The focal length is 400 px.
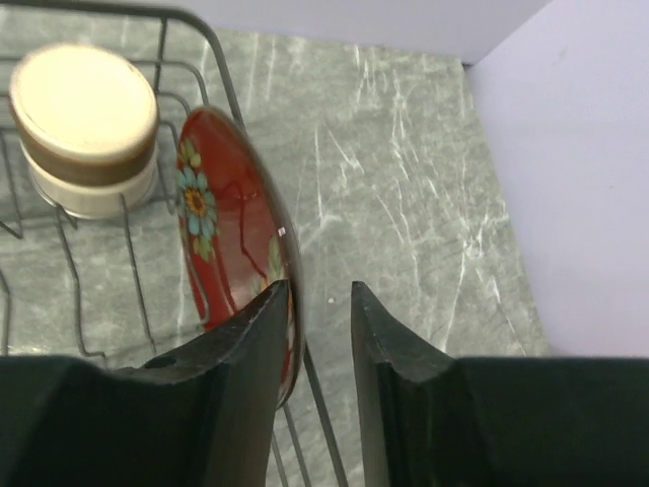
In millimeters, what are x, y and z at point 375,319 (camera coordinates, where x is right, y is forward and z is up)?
(11, 103, -20)

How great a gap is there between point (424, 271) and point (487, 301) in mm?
89

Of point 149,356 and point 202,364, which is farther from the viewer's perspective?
point 149,356

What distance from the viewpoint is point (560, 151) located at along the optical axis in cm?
45.7

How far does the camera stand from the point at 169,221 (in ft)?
1.019

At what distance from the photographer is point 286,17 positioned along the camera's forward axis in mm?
386

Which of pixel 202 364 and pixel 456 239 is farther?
pixel 456 239

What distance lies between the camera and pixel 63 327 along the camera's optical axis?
0.867 ft

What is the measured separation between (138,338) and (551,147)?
472mm

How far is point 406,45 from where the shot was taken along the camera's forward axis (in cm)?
47.1

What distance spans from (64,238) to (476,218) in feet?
1.318

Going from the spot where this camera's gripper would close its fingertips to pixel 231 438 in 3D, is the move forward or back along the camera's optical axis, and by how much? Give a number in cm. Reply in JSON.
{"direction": "back", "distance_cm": 8.1}

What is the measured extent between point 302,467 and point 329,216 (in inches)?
8.32

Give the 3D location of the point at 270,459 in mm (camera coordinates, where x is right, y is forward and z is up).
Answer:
(-47, 302, -166)

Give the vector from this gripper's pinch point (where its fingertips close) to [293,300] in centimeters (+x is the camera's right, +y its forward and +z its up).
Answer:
(-0.9, -0.2, -0.3)

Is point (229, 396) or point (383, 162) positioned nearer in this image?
point (229, 396)

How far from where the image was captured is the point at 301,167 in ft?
1.231

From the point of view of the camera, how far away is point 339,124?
0.407 m

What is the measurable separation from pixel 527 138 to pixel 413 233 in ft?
0.689

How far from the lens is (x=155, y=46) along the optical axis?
339 millimetres

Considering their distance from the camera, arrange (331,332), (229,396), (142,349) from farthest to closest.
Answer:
1. (331,332)
2. (142,349)
3. (229,396)

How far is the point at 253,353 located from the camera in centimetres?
8.5

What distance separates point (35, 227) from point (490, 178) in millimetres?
461

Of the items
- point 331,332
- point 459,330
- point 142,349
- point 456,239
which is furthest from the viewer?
point 456,239

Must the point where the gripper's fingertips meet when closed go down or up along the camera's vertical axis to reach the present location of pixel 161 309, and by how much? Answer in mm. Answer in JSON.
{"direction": "down", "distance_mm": 32}

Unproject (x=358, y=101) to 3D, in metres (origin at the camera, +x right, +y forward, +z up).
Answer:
(0.028, 0.426, 0.149)

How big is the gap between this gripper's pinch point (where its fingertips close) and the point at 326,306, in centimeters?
20.7
